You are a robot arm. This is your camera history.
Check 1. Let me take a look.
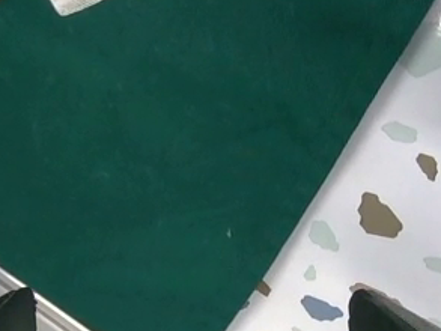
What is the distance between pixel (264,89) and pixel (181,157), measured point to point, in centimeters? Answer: Roughly 5.2 cm
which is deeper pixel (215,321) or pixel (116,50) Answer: Pixel (215,321)
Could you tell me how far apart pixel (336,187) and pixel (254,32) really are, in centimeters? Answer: Roughly 6.4 cm
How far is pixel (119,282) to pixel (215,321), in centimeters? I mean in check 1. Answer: Roughly 6.0 cm
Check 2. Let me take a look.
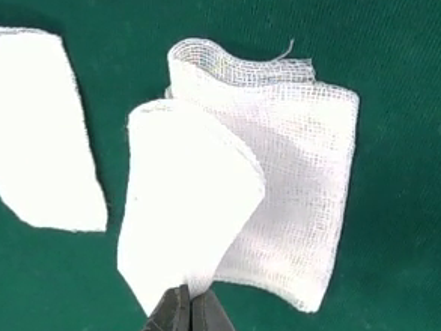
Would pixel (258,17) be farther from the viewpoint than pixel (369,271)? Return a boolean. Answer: False
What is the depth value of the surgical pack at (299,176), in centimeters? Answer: Roughly 15.1 cm
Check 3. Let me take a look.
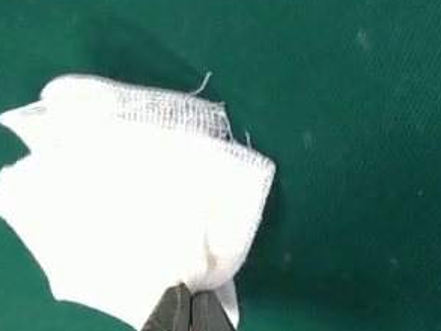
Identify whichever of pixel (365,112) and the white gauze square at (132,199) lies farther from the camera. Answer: The white gauze square at (132,199)
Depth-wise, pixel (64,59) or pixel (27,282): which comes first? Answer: Pixel (64,59)
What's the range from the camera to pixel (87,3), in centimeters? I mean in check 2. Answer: Roughly 14.9 cm
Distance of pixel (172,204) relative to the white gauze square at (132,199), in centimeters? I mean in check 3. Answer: Roughly 1.0 cm
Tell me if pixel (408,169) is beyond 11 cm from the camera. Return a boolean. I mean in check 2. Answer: True
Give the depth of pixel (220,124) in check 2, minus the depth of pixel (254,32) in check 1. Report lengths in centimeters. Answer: -5.7 cm
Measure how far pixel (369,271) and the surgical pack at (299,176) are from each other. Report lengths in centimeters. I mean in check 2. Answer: Roughly 3.4 cm
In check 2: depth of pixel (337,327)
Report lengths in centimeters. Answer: Roughly 17.5 cm
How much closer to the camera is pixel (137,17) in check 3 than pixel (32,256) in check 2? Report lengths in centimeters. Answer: 9.7 cm
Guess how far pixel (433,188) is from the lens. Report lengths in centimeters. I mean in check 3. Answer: Roughly 10.9 cm
